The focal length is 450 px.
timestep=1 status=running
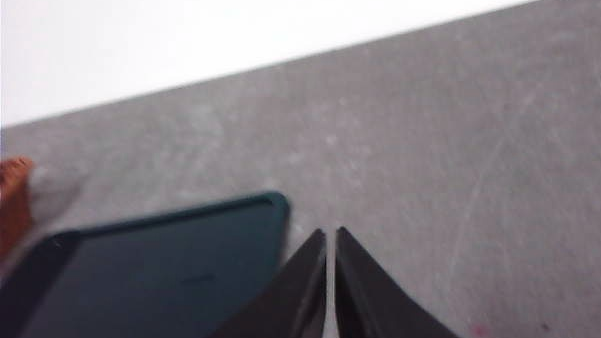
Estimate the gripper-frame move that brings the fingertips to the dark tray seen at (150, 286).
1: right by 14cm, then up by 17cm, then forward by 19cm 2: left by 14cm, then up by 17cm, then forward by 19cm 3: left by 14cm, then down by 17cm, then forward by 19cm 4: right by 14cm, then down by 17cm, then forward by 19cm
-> 3
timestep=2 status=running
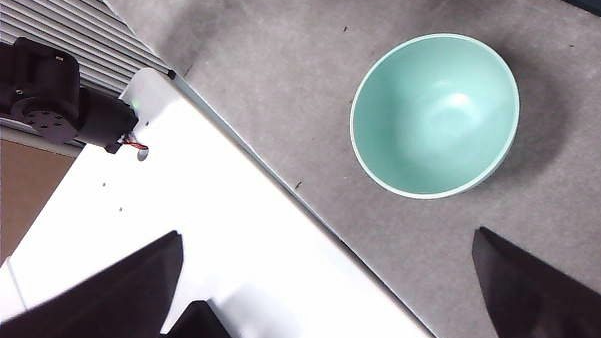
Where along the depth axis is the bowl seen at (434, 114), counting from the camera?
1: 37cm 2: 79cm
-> 1
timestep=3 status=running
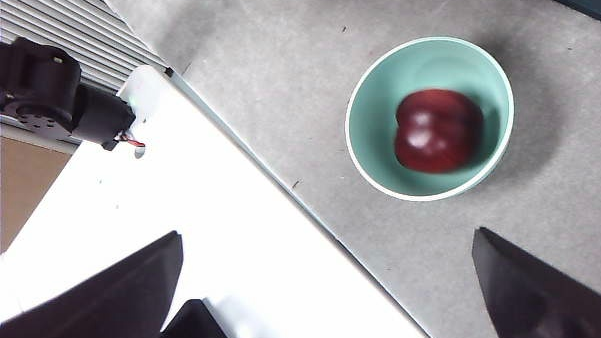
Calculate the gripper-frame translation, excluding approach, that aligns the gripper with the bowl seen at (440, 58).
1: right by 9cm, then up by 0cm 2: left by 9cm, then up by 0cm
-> 1
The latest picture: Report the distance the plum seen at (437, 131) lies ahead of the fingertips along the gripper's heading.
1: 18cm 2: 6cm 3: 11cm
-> 1
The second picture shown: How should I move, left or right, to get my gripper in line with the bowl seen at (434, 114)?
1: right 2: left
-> 1
